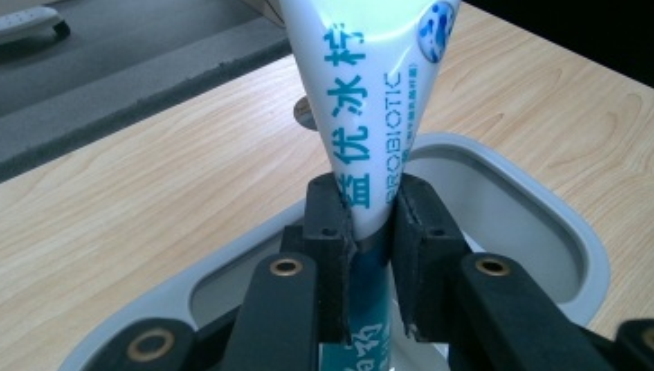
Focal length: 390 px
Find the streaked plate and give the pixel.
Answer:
can't see any streaked plate
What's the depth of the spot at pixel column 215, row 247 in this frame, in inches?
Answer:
9.5
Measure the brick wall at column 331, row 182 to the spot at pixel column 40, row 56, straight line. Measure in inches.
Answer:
no brick wall in view
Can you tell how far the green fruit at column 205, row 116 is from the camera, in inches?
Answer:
can't see any green fruit
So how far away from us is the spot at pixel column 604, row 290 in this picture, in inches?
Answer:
4.3
